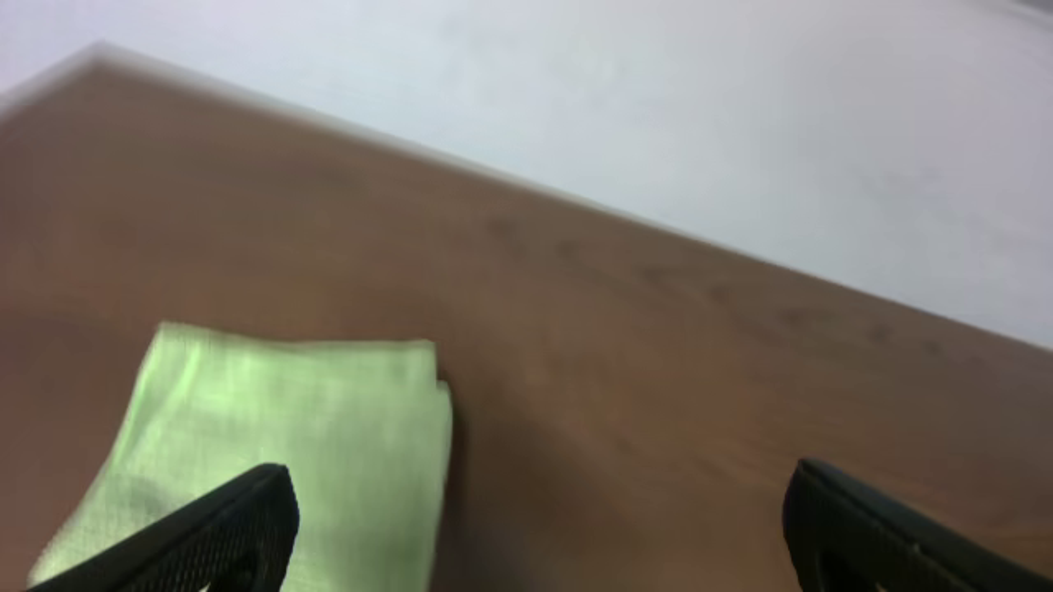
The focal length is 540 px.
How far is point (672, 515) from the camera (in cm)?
45.1
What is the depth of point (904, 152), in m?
0.66
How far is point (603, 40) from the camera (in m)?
0.61
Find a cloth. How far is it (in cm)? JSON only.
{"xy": [331, 410], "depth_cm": 31.4}
